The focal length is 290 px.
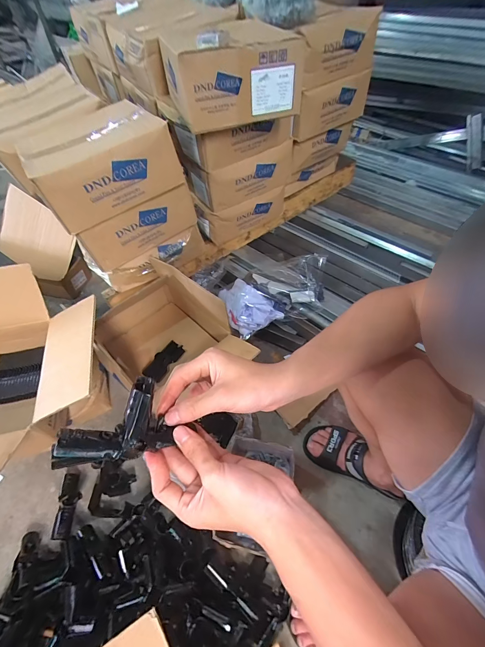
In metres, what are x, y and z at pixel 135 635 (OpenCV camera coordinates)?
(-0.162, 0.471, 0.441)

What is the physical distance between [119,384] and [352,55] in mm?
1204

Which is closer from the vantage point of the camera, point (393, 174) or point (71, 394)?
point (71, 394)

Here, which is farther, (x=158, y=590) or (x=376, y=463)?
(x=376, y=463)

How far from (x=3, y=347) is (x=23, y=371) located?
0.275ft

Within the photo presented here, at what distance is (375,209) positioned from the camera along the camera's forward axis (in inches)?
56.68

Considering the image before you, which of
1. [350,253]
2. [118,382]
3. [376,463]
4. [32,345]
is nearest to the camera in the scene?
[376,463]

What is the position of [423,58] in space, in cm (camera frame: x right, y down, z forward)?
(112.6, -164.6, 181.6)

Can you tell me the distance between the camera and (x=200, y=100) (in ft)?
2.06

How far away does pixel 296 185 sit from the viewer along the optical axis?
1.13m

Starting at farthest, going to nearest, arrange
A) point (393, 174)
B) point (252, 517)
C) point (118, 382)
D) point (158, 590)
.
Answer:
point (393, 174), point (118, 382), point (158, 590), point (252, 517)

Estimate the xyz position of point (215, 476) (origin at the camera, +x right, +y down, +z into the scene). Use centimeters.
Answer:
(-2.5, 13.8, 26.5)

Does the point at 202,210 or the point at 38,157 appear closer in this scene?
the point at 38,157

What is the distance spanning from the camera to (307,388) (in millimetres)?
329

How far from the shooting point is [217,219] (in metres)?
0.93

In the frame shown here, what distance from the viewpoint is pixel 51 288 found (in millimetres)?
1034

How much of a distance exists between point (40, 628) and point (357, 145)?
2415 mm

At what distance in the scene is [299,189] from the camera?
45.65 inches

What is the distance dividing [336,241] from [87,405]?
1.03m

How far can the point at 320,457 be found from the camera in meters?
0.71

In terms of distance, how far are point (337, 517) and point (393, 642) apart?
50.7 cm

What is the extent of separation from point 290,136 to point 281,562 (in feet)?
3.29

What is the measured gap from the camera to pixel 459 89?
164.8cm
